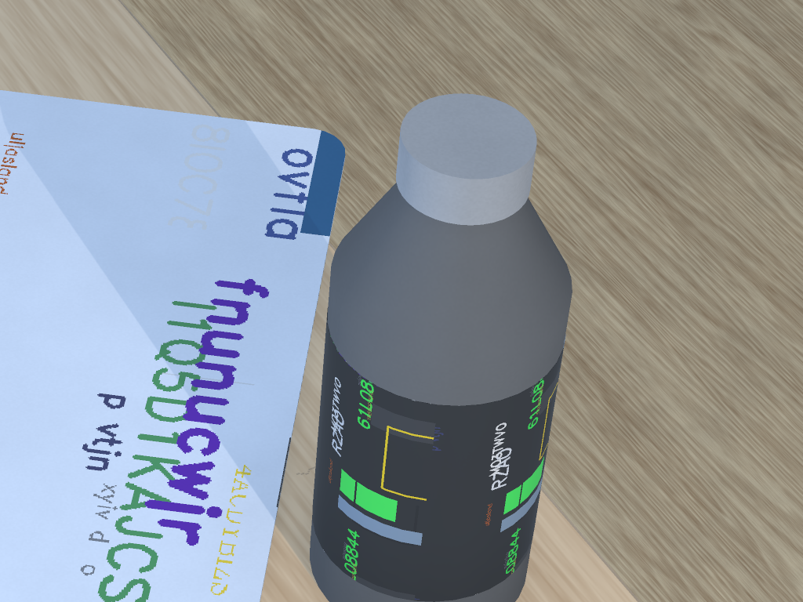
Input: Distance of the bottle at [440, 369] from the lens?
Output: 56.3 cm, roughly.
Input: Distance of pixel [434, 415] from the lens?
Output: 57.2 cm, roughly.
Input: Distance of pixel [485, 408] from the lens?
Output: 57.2 cm, roughly.
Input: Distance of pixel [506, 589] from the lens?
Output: 62.6 cm, roughly.
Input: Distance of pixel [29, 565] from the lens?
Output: 63.2 cm, roughly.
